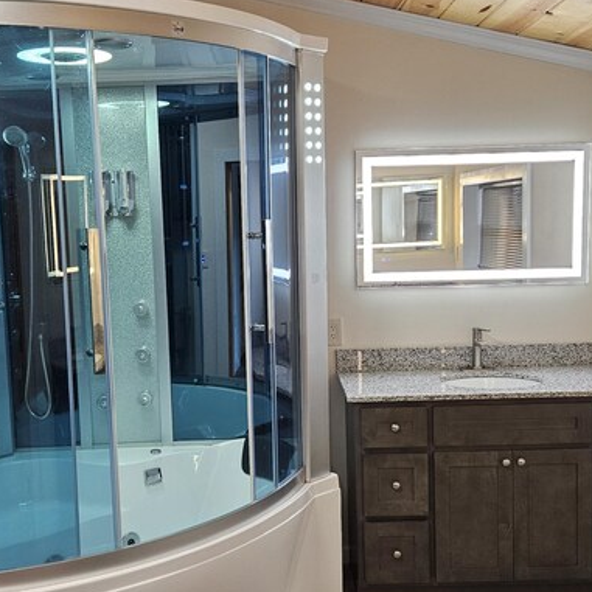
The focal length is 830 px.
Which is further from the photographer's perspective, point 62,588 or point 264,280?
point 264,280

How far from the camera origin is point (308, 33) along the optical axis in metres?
3.61

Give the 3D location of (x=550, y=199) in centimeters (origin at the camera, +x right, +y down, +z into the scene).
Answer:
(114, -43, 379)

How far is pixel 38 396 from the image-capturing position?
8.41ft

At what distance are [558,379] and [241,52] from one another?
75.0 inches

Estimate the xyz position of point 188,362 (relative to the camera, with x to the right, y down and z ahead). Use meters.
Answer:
(-0.39, 0.24, 2.98)

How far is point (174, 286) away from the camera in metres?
2.88

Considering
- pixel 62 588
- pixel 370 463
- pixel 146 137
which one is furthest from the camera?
pixel 370 463

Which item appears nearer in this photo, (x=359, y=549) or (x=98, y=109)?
(x=98, y=109)

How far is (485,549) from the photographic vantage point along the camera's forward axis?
3.38 m

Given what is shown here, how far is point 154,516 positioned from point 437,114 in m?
2.15

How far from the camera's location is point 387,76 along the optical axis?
3.67 meters

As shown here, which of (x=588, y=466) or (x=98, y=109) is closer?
(x=98, y=109)

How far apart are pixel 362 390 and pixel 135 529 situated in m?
1.20

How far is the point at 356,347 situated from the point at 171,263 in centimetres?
119

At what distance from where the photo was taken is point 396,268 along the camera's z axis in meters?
3.77

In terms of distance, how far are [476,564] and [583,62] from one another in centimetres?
219

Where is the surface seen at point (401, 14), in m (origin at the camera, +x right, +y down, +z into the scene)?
(0.45, -1.20, 3.59)

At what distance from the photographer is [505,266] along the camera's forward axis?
381 cm

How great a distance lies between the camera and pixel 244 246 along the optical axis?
2.91m

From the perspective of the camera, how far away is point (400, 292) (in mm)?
3771

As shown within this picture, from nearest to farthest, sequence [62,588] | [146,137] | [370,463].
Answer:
[62,588] → [146,137] → [370,463]

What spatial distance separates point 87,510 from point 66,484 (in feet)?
0.39
